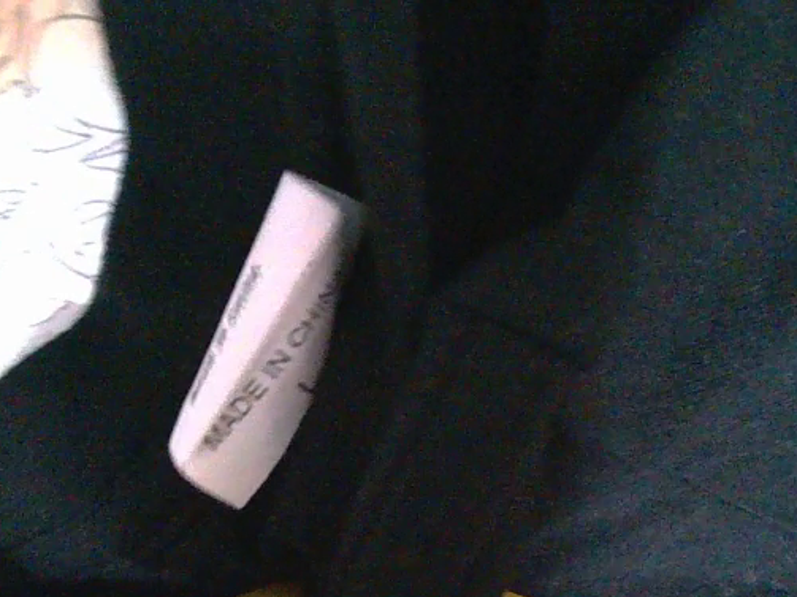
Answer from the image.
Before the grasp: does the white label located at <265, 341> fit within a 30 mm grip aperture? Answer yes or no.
yes
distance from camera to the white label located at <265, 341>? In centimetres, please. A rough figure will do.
8 cm
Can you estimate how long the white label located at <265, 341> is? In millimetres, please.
43 mm
